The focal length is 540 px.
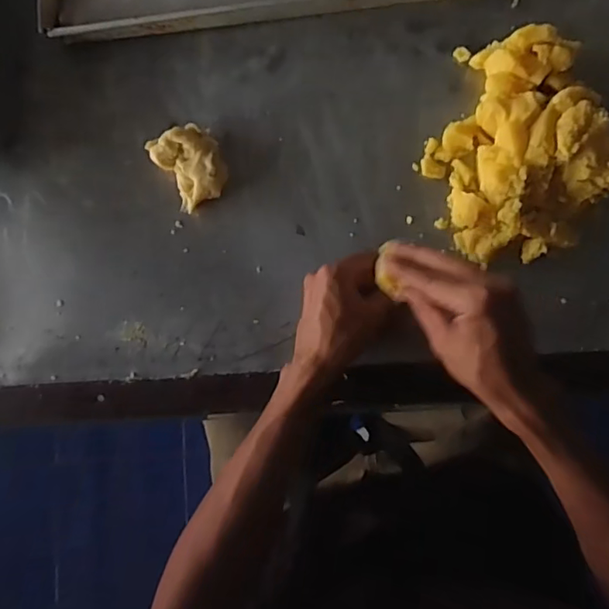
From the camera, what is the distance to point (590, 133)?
0.465 m

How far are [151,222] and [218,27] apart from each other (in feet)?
0.721

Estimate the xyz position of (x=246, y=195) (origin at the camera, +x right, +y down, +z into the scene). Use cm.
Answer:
(-5.9, -11.0, 54.6)

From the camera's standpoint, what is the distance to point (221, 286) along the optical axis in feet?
1.751

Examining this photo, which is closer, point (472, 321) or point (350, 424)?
point (472, 321)

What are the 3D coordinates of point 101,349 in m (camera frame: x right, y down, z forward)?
(-0.198, 0.043, 0.534)

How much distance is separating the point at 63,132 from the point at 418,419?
0.474 meters

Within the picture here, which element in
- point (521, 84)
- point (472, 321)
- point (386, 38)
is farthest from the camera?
point (386, 38)

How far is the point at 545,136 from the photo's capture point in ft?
1.529

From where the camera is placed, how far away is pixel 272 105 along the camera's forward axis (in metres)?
0.559

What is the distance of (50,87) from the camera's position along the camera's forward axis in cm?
56.7

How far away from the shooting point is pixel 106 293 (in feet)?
1.782

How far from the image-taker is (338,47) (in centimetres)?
55.8

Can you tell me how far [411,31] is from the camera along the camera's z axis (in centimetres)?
55.7

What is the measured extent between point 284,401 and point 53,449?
0.974ft

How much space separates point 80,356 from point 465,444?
39.1cm

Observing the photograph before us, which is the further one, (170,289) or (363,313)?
(170,289)

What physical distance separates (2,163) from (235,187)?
24.3 centimetres

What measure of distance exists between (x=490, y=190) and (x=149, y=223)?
1.095 ft

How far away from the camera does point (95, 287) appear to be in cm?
54.5

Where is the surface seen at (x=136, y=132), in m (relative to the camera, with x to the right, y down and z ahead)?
(-0.174, -0.179, 0.565)

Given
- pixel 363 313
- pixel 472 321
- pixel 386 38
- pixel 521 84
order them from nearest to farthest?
pixel 472 321
pixel 363 313
pixel 521 84
pixel 386 38
